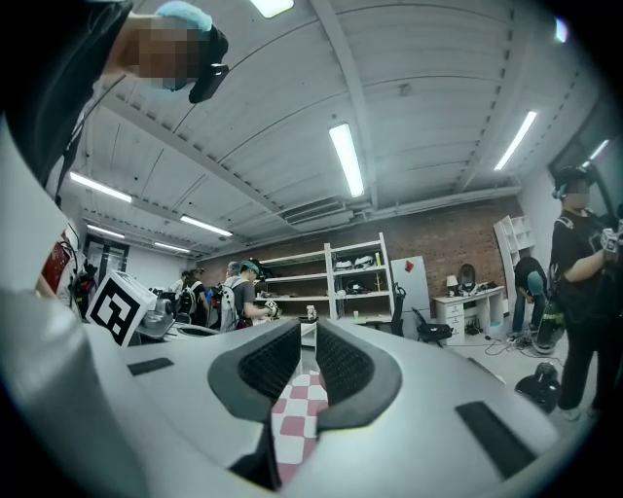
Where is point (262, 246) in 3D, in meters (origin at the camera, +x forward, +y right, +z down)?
(4.453, -1.496, -0.021)

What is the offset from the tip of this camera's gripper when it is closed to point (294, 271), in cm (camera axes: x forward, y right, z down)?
(361.4, -40.2, 57.9)

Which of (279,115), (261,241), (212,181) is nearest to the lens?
(279,115)

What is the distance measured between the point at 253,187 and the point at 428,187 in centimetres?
348.3

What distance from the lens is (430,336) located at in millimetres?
1421

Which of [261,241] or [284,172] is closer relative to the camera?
[284,172]

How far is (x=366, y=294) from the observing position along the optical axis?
91.16 inches

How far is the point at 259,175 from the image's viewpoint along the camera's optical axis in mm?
2175

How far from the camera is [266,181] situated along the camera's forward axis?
7.618 feet

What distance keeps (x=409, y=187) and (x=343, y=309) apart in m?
2.873

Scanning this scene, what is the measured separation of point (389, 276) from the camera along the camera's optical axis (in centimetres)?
218.5

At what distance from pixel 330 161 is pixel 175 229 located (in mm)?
4641

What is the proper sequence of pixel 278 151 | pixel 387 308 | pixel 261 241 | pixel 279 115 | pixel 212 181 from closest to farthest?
pixel 279 115 < pixel 278 151 < pixel 212 181 < pixel 387 308 < pixel 261 241

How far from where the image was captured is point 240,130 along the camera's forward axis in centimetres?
138.7

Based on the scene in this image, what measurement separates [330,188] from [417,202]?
1.740 m

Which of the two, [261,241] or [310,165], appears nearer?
[310,165]

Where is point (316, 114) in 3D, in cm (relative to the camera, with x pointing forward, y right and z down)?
(130.2, 7.1, -147.3)

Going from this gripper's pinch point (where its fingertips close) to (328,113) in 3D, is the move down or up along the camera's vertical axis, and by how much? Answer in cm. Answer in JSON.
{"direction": "up", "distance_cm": 153.7}

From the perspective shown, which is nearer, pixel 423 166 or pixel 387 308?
pixel 423 166

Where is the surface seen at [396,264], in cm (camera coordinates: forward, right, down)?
(223.7, 143.2, 28.0)

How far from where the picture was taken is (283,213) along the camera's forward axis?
3219 mm

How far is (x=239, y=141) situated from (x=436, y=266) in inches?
155.43

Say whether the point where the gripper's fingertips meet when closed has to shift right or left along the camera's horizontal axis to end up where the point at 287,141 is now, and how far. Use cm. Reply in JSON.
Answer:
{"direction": "left", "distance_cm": 28.3}

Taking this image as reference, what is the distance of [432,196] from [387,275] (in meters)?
2.354

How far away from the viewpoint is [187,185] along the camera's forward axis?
6.734ft

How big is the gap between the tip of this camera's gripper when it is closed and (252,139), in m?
2.136

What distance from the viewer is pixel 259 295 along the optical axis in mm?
3367
